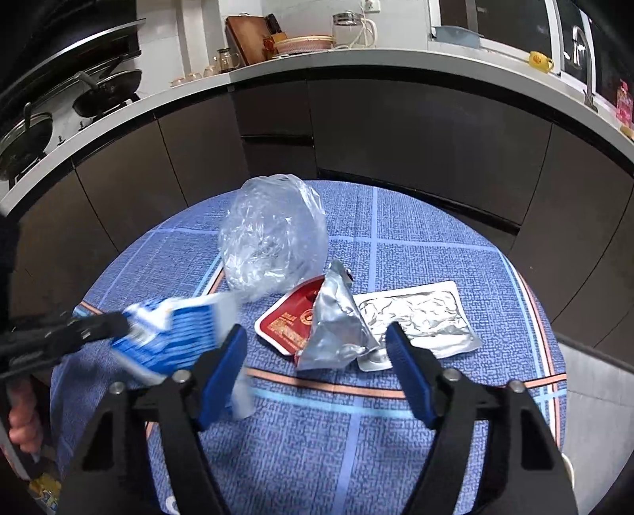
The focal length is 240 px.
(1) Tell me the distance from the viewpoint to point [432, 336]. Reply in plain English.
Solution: Point [432, 336] sits 0.157 m from the camera.
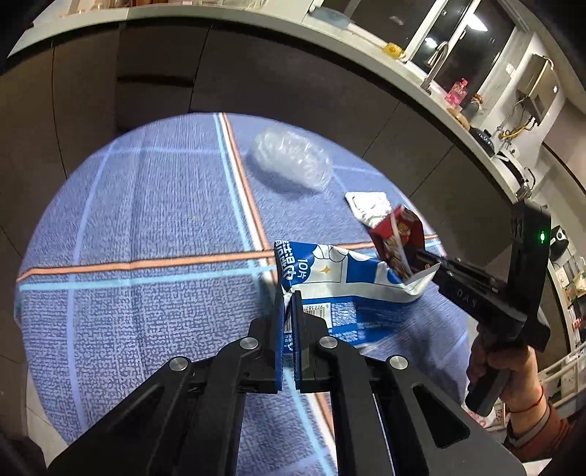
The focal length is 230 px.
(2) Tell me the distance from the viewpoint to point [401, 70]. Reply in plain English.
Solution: Point [401, 70] sits 0.898 m from the camera.
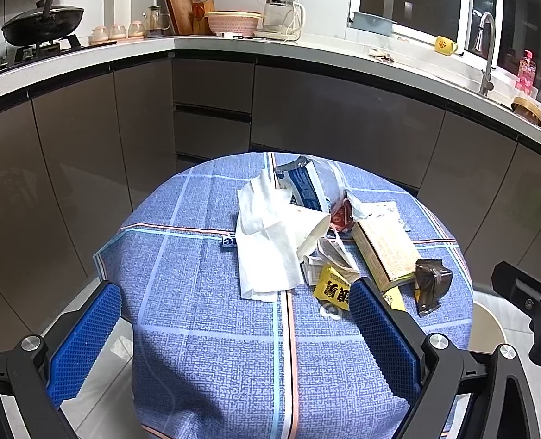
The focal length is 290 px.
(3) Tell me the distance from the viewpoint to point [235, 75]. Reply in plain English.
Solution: Point [235, 75] sits 0.945 m from the camera.
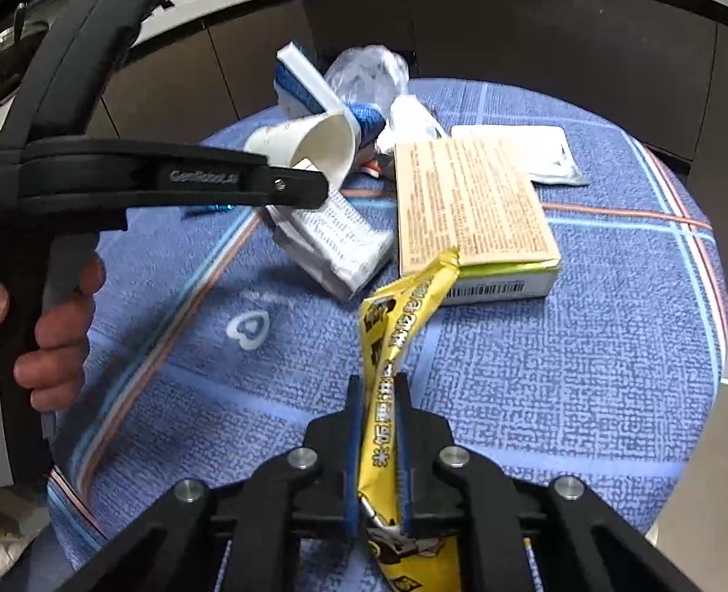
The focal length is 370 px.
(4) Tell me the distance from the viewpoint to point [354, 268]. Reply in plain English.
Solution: Point [354, 268] sits 0.190 m from the camera.
